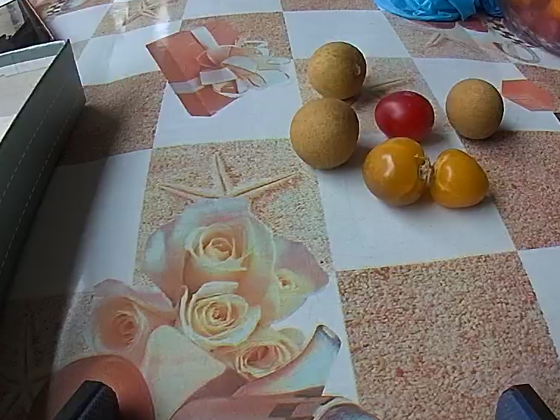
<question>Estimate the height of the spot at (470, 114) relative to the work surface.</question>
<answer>1.6 cm.</answer>
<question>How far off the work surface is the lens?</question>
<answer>11.4 cm.</answer>
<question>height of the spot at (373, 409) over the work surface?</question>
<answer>0.0 cm.</answer>
